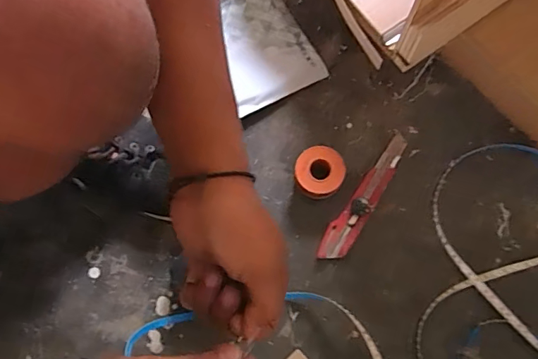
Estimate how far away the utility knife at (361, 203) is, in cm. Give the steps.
Edge pixels: (404, 137), (323, 259)
Real size across the line of sight ≈ 17.2 cm
Size in the image = √((404 − 323)² + (259 − 137)²) = 146 px
Focal length ≈ 460 px
Distance from the camera = focal length × real size ÷ size in the image = 460 × 17.2 ÷ 146 = 54.2 cm
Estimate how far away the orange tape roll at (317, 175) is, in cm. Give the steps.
Edge pixels: (320, 145), (320, 198)
Real size across the line of sight ≈ 6.3 cm
Size in the image = 198 − 145 = 53 px
Distance from the camera = focal length × real size ÷ size in the image = 460 × 6.3 ÷ 53 = 54.7 cm
